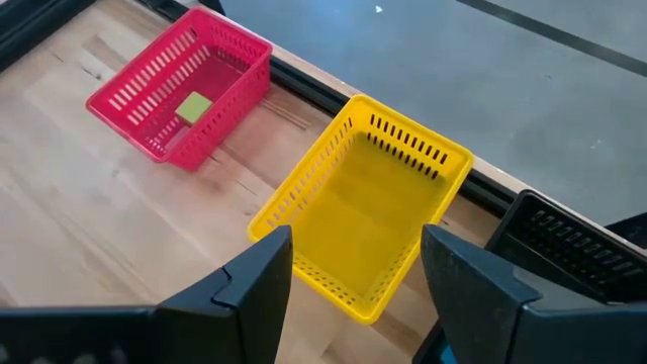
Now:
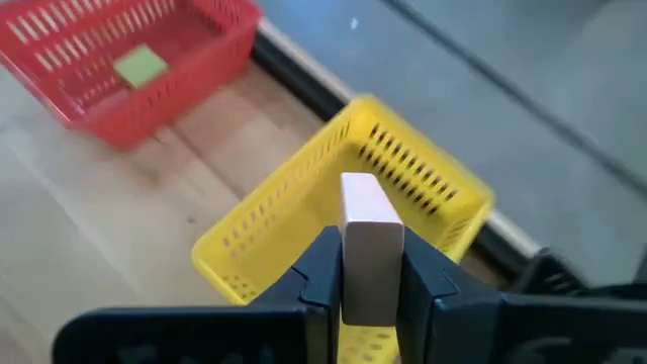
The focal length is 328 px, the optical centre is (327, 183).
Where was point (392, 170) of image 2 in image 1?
[395, 148]
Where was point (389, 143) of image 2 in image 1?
[386, 126]
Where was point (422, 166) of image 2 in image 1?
[414, 140]
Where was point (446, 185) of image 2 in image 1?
[437, 152]
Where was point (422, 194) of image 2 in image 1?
[422, 163]
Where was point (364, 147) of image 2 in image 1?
[369, 133]
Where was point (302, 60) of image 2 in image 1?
[311, 72]
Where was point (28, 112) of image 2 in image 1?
[129, 157]
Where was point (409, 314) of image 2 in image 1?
on the gripper
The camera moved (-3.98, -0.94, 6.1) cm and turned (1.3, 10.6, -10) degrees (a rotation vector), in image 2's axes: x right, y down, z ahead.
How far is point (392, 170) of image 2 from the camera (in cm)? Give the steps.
In image 1: (395, 148)
Lens distortion: small
With the camera's turn undone = (395, 148) rotated by (-1.3, -10.6, 10) degrees = (338, 163)
Disparity in x = 338 - 392 = -54 px
Pixels from centre = 338 - 327 = 11 px
Depth = (focal length * move right - pixels from centre * move ahead) / disparity = (328 * (-3.98) - 11 * 6.1) / (-54) = (-1305.44 - 67.1) / (-54) = -1372.54 / (-54) = 25.4 cm
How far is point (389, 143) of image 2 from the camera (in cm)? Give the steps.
In image 1: (386, 126)
Lens distortion: small
With the camera's turn undone = (386, 126) rotated by (-1.3, -10.6, 10) degrees = (333, 140)
Disparity in x = 333 - 389 = -56 px
Pixels from centre = 333 - 327 = 6 px
Depth = (focal length * move right - pixels from centre * move ahead) / disparity = (328 * (-3.98) - 6 * 6.1) / (-56) = (-1305.44 - 36.6) / (-56) = -1342.04 / (-56) = 24.0 cm
